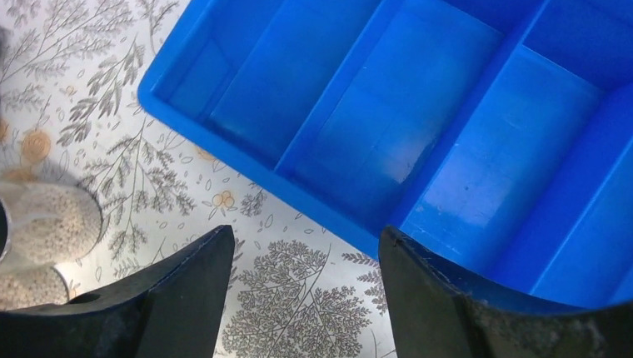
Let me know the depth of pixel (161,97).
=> 0.214 m
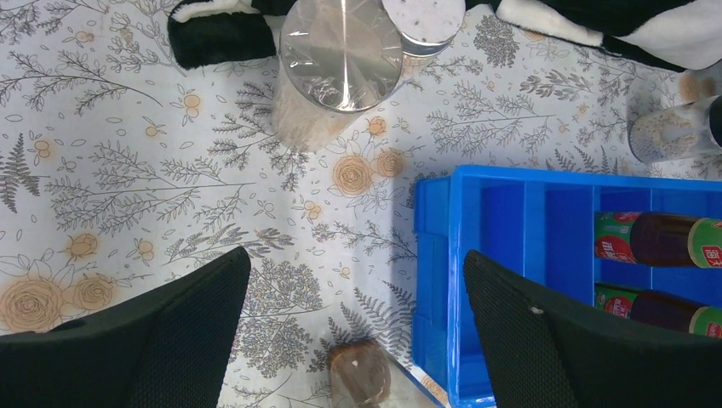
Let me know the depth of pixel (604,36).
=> 0.430 m
